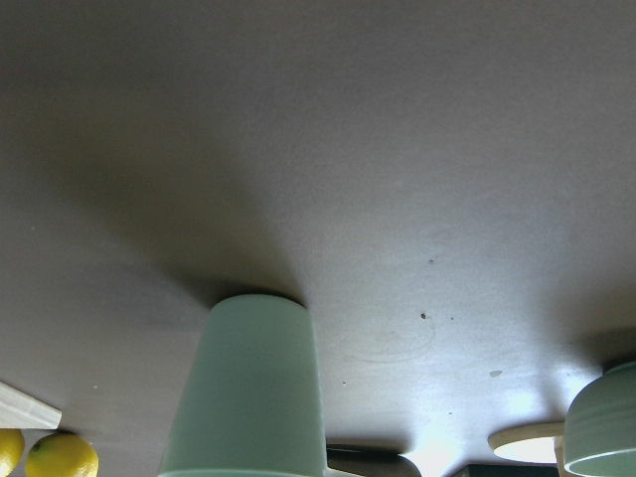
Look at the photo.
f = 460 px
Question: distance from camera to the surface at (276, 422) (inches)? Round it. Answer in a sentence.
Answer: I'd estimate 7 in.

Question: So how far away from us is the surface at (446, 462) in this picture (inches)? Round it. Answer in a sentence.
Answer: I'd say 24 in.

Question: I'm wondering how far the surface at (355, 58) is from the surface at (306, 290). Measure in inches. Round it. Answer in a sentence.
Answer: It comes to 5 in.

Question: Need the closer of the surface at (306, 290) and the surface at (355, 58) to the camera. Answer in a sentence.
Answer: The closer one is the surface at (355, 58).

